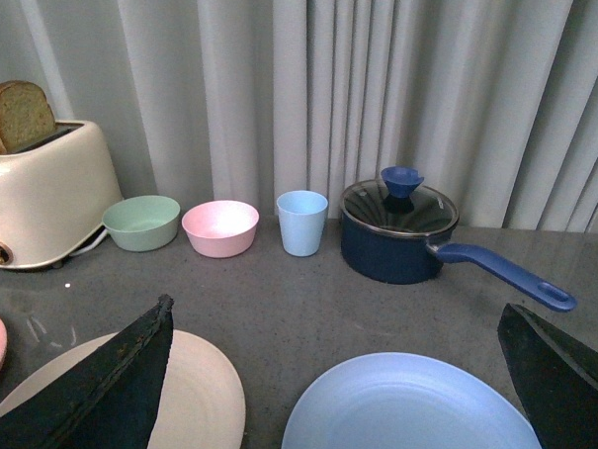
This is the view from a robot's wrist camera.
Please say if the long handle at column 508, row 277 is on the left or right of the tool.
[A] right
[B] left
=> A
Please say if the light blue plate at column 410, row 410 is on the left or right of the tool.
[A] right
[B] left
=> A
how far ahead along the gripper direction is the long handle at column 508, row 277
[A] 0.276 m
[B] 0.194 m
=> A
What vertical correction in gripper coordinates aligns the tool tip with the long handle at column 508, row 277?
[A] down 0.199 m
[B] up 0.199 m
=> A
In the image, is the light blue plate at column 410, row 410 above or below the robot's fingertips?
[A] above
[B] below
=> B
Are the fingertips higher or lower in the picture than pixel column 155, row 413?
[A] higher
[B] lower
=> A
